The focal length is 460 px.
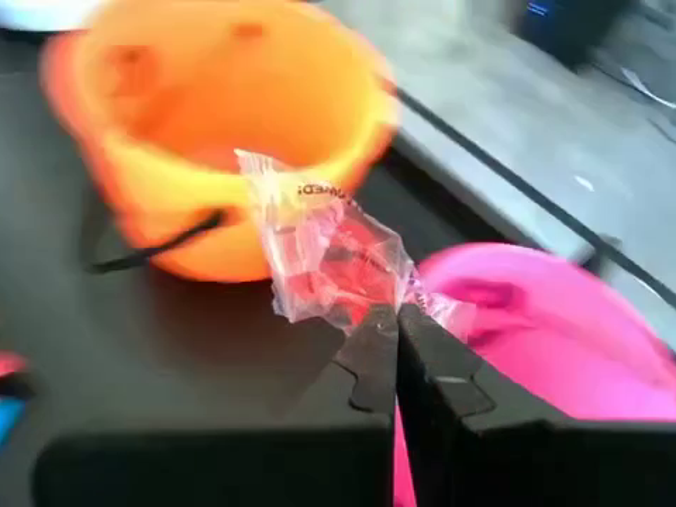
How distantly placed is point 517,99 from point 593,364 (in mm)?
2190

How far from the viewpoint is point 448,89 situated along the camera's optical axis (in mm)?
2069

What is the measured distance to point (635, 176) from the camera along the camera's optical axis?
6.617ft

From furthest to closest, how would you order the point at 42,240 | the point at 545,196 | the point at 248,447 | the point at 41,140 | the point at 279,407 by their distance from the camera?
the point at 545,196
the point at 41,140
the point at 42,240
the point at 279,407
the point at 248,447

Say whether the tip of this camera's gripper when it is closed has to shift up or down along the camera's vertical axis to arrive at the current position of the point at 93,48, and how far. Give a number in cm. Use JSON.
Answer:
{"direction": "up", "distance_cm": 13.2}

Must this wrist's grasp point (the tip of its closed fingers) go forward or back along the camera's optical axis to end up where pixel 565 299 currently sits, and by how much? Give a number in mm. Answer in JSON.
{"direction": "forward", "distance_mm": 147}

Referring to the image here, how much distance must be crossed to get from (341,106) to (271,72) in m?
0.066

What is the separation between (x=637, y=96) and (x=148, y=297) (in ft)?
9.565

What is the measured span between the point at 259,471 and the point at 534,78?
2.654m

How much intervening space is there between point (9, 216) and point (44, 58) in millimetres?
183

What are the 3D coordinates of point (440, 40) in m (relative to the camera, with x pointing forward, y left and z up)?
(2.304, -0.520, 1.085)

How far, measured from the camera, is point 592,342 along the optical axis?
25.2 centimetres

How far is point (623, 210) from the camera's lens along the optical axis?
6.086 ft

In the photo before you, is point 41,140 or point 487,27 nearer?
point 41,140

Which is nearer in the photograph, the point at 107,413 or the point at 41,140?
the point at 107,413

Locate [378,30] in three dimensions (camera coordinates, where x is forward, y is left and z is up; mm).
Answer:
(2220, -197, 1089)

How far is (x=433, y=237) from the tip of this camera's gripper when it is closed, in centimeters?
29.7

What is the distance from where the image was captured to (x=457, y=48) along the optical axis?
2.296 metres

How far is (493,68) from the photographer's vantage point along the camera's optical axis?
2272 millimetres

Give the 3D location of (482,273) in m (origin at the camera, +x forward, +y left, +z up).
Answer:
(0.260, -0.083, -0.012)

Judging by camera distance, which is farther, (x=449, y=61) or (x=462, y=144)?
(x=449, y=61)

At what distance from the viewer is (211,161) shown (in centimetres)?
37.5

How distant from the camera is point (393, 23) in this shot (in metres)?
2.297

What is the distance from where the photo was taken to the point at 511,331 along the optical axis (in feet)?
0.966

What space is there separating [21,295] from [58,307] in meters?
0.024

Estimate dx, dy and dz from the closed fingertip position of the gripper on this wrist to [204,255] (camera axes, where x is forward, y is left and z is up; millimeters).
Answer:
(166, 93, 17)

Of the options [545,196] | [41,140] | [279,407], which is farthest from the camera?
[545,196]
